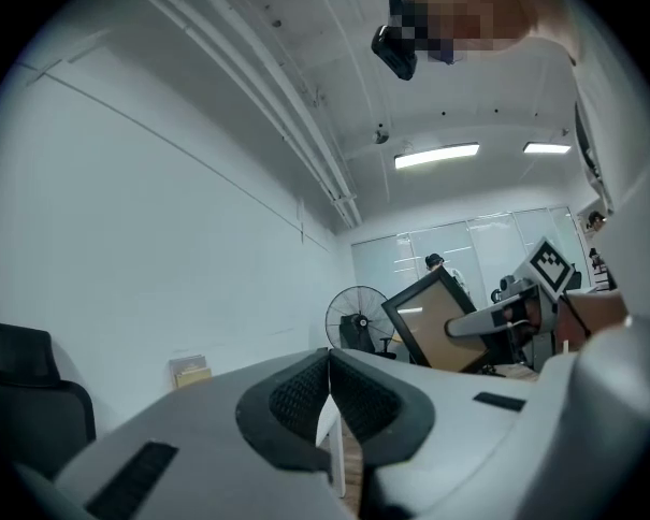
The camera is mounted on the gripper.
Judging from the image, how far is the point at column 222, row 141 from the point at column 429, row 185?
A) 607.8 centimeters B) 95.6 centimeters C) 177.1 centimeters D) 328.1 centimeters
D

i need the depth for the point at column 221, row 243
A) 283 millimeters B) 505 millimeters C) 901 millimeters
C

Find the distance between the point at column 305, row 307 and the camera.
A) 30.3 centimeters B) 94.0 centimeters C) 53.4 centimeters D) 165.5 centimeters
D

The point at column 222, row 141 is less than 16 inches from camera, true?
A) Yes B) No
B

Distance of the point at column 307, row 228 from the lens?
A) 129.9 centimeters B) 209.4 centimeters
B

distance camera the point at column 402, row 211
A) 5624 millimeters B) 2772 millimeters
B

